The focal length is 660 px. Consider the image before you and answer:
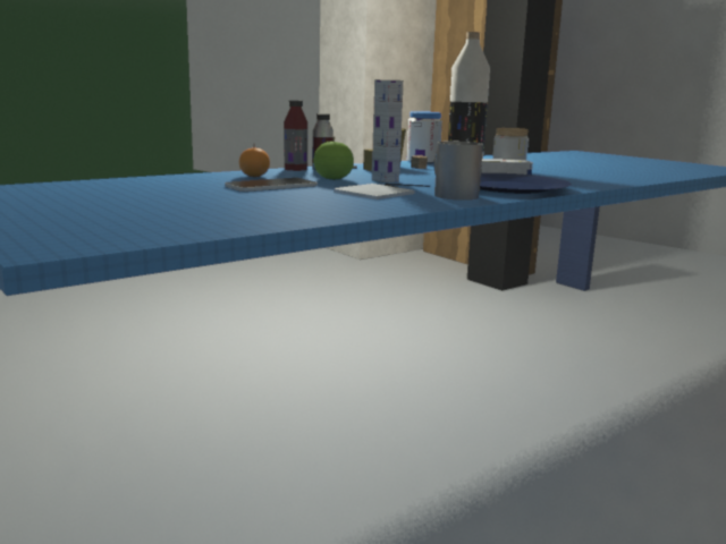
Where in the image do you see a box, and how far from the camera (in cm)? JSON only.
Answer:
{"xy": [387, 130], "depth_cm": 128.5}

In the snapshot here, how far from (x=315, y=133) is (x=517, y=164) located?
0.44 m

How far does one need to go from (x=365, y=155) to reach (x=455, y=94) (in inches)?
10.53

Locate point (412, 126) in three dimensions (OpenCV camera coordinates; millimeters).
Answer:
(123, -362, 1649)

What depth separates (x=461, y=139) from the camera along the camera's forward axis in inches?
61.68

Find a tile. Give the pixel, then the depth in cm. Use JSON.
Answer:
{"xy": [373, 190], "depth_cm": 116.6}

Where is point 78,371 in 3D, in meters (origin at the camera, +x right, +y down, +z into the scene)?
(-0.816, 0.285, 1.905)

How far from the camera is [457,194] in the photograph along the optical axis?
3.715 feet

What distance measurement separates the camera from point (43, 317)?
2.32 metres

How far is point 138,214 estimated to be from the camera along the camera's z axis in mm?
933

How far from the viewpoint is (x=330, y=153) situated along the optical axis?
1.29 m

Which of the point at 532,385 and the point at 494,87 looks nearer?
the point at 532,385

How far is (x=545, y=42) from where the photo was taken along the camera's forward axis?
8.481ft

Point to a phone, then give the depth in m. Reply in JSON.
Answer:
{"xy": [270, 184], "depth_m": 1.197}

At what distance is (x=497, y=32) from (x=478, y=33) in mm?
1169

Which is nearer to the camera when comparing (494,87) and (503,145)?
(503,145)

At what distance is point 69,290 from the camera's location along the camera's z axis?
8.610 ft

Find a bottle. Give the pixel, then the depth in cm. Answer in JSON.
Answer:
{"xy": [295, 137], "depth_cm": 143.7}

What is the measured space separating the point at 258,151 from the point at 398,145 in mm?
279

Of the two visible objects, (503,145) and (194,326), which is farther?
(194,326)

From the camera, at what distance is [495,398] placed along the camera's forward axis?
181.1cm
